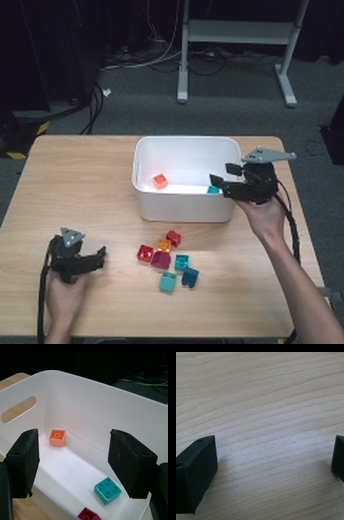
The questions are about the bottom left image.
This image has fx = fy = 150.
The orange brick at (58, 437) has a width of 3.4 cm.
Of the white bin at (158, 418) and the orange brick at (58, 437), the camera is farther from the orange brick.
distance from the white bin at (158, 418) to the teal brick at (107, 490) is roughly 13.4 cm
